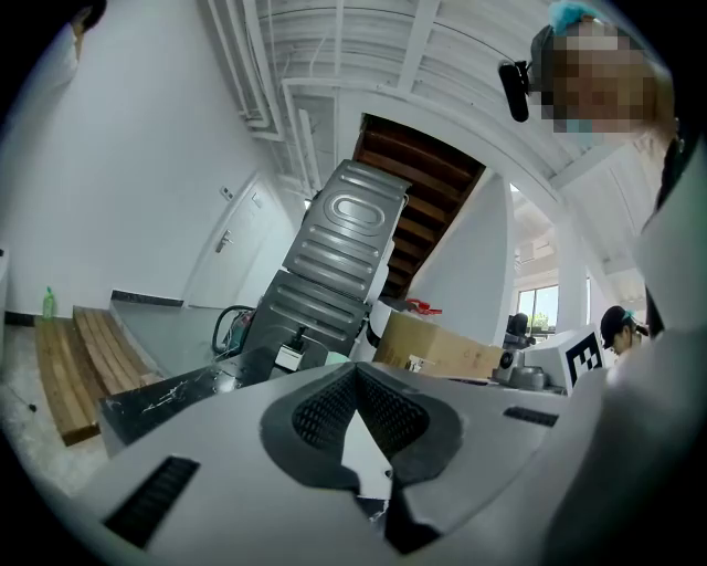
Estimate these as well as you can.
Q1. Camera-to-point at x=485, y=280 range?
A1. Roughly 103.6 cm from the viewpoint.

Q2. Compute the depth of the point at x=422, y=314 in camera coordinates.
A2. Looks like 82.9 cm.

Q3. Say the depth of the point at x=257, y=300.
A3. Approximately 309.3 cm.

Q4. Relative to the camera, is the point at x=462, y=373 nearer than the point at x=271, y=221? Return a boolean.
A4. true

